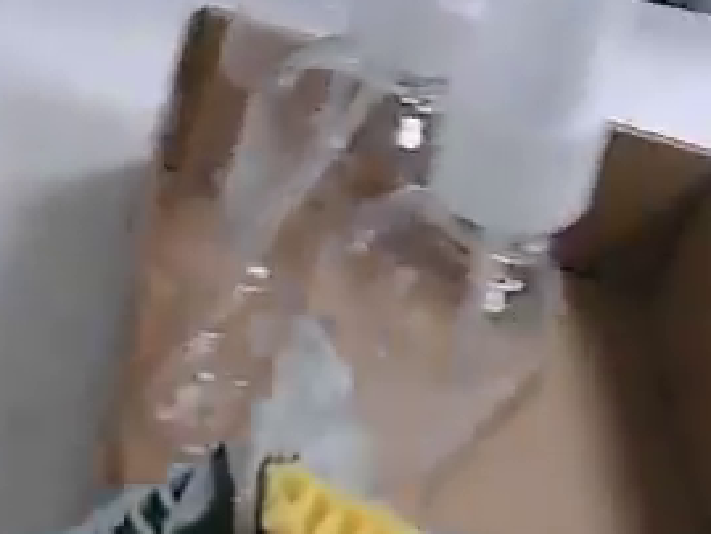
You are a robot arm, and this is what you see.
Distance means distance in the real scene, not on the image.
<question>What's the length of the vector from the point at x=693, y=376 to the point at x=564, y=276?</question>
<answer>The distance from the point at x=693, y=376 to the point at x=564, y=276 is 0.060 meters.</answer>
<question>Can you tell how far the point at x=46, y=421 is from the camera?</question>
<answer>By my estimate, the point at x=46, y=421 is 0.317 meters from the camera.</answer>
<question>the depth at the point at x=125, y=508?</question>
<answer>Measured from the camera, the point at x=125, y=508 is 0.118 meters away.</answer>
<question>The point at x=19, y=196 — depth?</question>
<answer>The camera depth at the point at x=19, y=196 is 0.371 meters.</answer>
